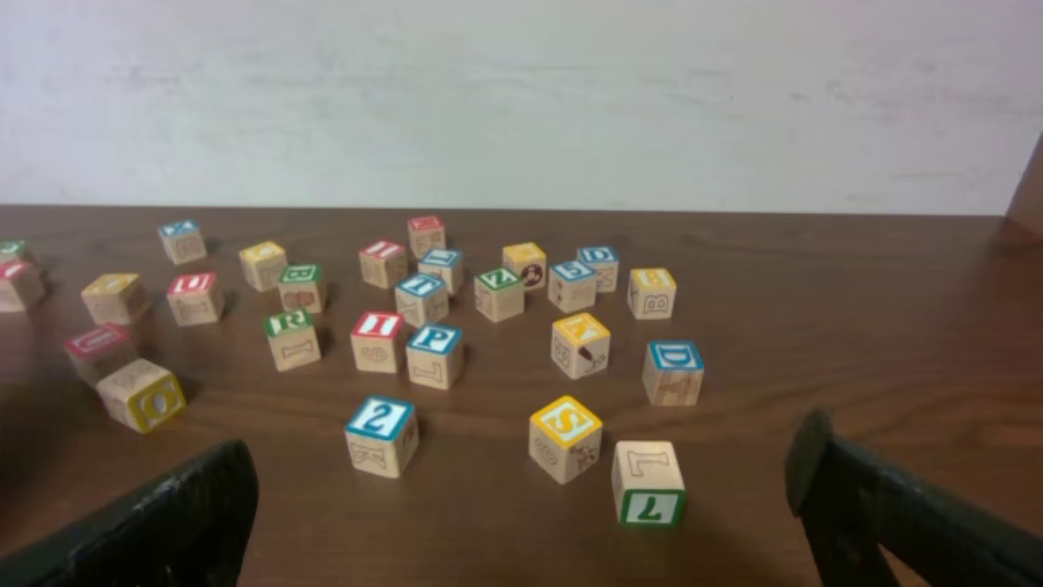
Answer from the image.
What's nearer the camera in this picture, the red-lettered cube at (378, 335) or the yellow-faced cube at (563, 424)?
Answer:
Looks like the yellow-faced cube.
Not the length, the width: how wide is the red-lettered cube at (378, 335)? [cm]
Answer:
Probably around 3.4 centimetres.
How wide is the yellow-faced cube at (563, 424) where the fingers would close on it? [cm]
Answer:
Looks like 4.0 centimetres.
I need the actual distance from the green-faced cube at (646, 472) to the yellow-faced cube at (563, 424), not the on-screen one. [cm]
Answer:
About 4.8 centimetres.
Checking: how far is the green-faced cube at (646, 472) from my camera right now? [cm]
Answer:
25.9 centimetres, roughly.
